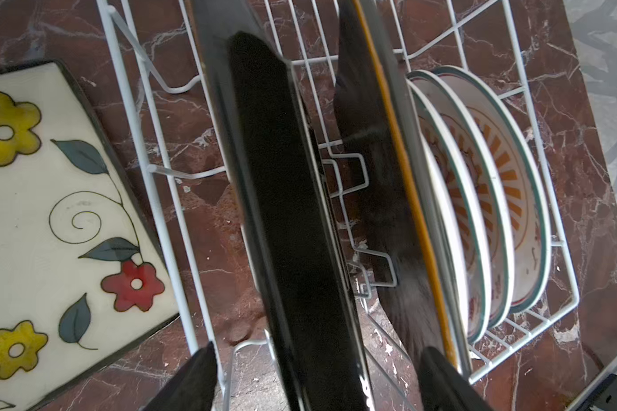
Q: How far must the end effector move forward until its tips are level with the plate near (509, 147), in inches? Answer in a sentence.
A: Moving straight along its axis, the tool tip reaches the level of the plate near (509, 147) after 4.5 inches.
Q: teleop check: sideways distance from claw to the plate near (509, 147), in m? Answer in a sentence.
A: Centering the tool tip on the plate near (509, 147) calls for a sideways translation of 0.120 metres right.
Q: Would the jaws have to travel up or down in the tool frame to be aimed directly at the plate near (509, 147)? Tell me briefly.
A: Shift up.
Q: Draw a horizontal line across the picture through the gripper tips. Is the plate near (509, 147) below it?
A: No.
